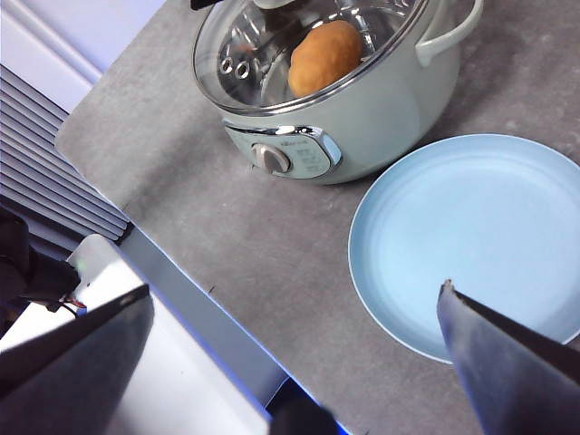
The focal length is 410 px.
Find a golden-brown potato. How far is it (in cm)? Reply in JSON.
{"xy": [323, 56], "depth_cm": 38.7}
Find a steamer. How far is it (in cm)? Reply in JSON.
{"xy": [362, 109], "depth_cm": 33.4}
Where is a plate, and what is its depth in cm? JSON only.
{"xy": [470, 240], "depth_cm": 35.2}
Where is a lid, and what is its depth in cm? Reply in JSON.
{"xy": [271, 45], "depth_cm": 46.3}
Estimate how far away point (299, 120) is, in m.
0.34
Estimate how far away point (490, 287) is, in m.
0.33
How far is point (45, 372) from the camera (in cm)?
8.0
